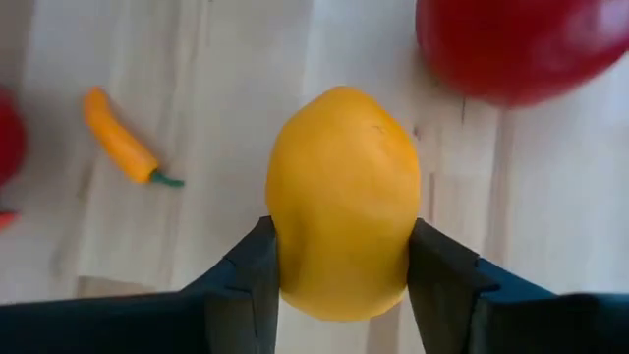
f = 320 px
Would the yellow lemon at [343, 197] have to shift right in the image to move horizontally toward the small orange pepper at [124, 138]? No
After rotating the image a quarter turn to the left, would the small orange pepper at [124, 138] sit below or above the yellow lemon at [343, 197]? Below
